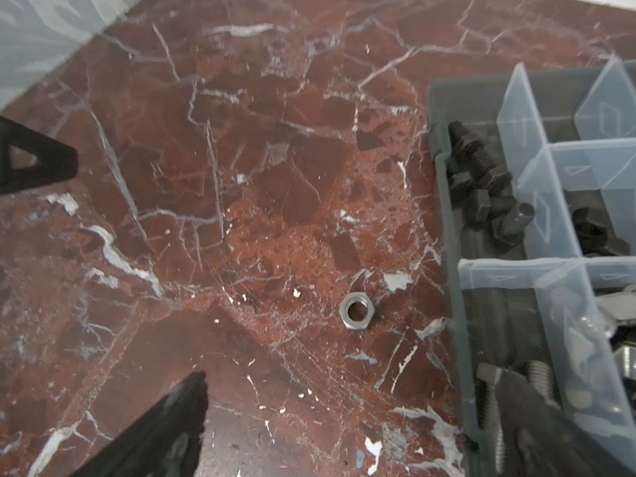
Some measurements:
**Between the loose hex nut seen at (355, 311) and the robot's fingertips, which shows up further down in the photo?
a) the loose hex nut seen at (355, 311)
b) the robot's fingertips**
b) the robot's fingertips

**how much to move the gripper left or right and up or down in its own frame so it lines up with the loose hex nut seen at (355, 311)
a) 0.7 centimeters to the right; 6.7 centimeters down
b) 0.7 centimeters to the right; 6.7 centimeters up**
a) 0.7 centimeters to the right; 6.7 centimeters down

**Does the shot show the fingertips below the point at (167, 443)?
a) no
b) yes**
a) no

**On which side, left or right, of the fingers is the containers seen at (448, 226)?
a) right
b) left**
a) right

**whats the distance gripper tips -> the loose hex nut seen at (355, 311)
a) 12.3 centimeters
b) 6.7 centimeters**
a) 12.3 centimeters

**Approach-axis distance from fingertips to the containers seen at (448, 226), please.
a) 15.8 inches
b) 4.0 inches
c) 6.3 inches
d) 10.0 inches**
b) 4.0 inches

